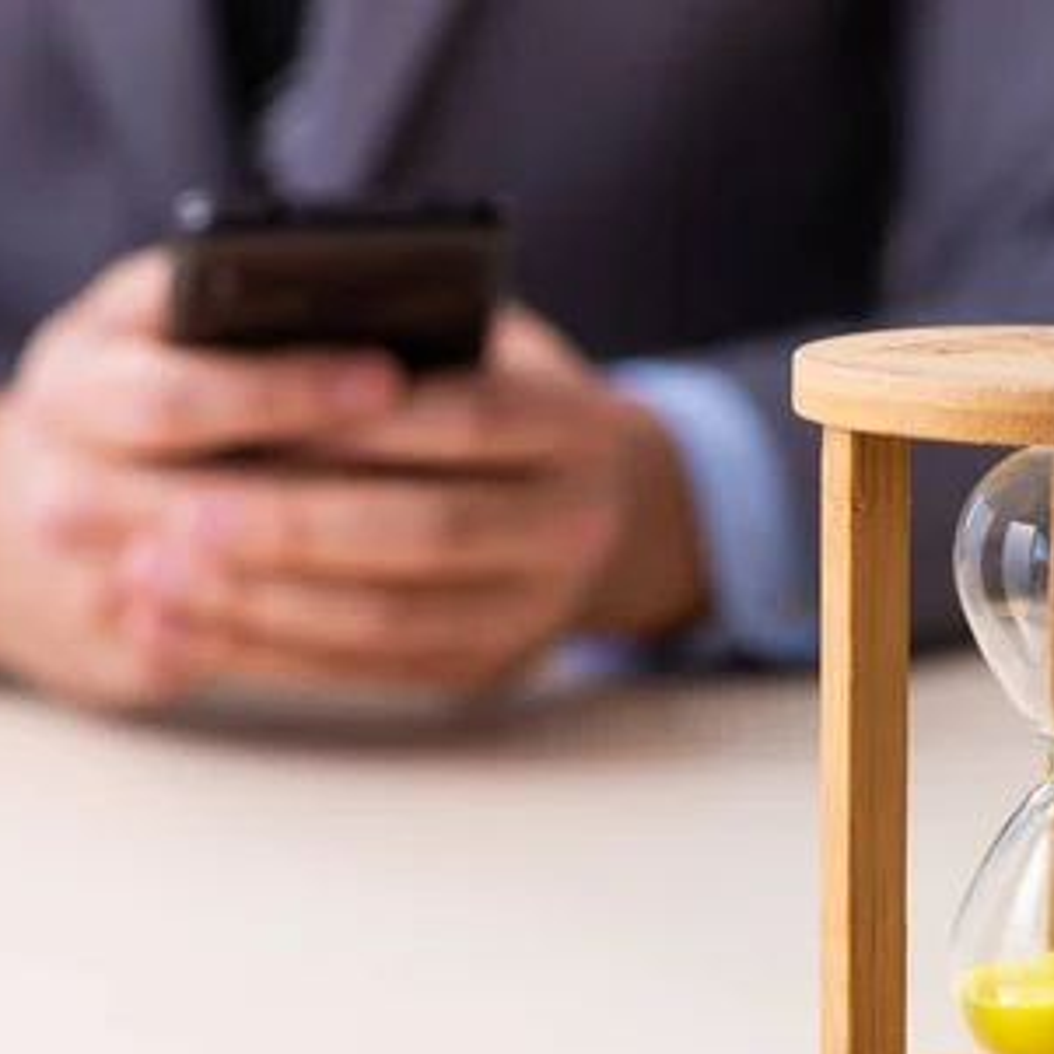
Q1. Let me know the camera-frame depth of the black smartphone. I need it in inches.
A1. 43.5

